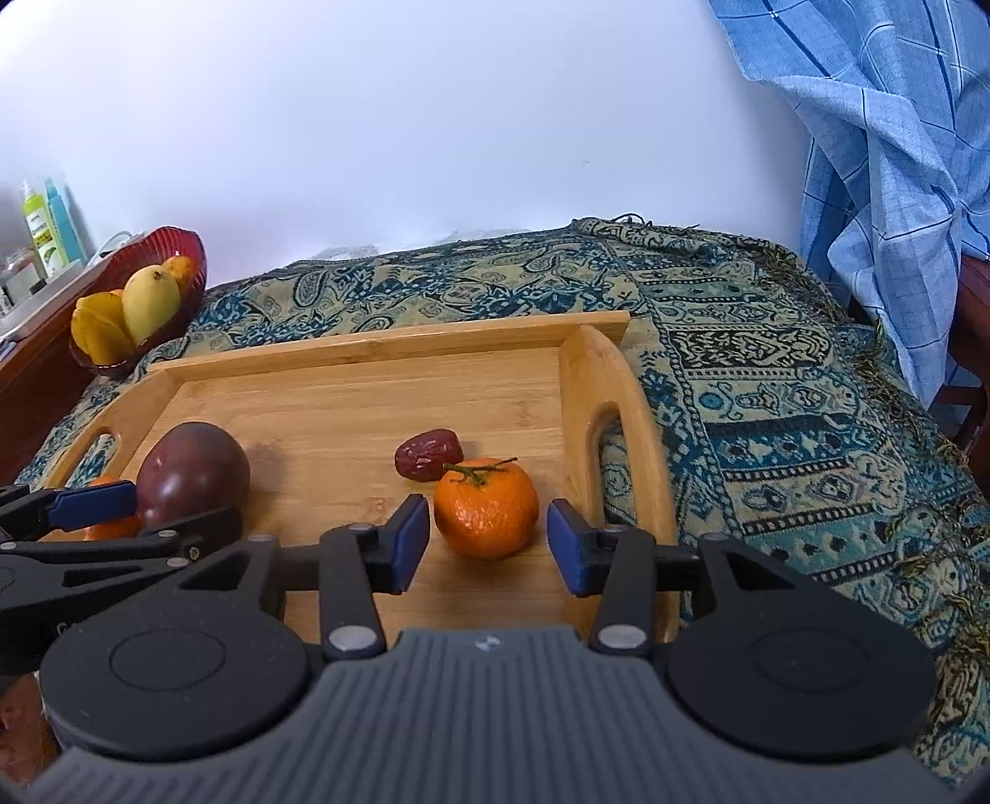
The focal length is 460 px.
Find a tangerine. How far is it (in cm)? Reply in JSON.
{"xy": [486, 507], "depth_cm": 16.1}
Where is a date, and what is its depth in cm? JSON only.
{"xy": [427, 454], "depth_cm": 19.7}
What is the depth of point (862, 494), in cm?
16.7
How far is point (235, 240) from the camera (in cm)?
59.8
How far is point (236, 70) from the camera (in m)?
0.436
